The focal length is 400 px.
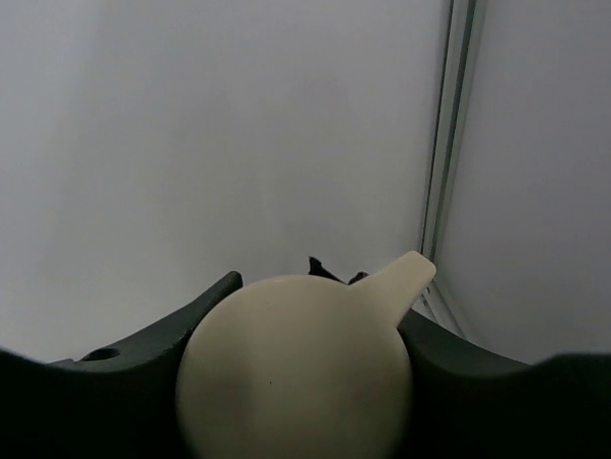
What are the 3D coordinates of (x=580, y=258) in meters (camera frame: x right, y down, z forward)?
(0.258, 0.027, 0.370)

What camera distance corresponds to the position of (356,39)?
0.407 metres

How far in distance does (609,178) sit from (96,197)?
512 millimetres

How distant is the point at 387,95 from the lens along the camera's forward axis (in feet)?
1.531

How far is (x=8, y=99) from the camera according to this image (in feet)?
1.193

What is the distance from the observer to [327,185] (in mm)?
549

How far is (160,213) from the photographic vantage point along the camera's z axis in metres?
0.510

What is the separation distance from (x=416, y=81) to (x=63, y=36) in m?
0.362

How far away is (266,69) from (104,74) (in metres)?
0.156

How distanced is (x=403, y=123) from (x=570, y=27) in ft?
0.701

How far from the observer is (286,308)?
0.279 ft

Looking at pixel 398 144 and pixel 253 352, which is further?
pixel 398 144

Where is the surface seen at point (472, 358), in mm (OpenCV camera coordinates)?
(30, 23, 71)

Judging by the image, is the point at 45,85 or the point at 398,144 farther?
the point at 398,144

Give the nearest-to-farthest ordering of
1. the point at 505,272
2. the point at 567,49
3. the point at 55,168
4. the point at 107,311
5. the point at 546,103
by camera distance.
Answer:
1. the point at 567,49
2. the point at 546,103
3. the point at 55,168
4. the point at 505,272
5. the point at 107,311

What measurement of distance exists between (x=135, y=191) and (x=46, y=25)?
19.2cm

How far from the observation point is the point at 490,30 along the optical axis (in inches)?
15.69

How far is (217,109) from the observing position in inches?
16.73

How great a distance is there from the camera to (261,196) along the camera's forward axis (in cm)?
53.4

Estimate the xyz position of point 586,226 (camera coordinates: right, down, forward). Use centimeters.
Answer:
(25.0, -0.2, 35.2)

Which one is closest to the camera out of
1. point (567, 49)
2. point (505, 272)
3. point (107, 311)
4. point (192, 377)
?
point (192, 377)

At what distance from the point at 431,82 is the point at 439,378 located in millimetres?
467

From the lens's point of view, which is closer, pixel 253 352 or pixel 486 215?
pixel 253 352
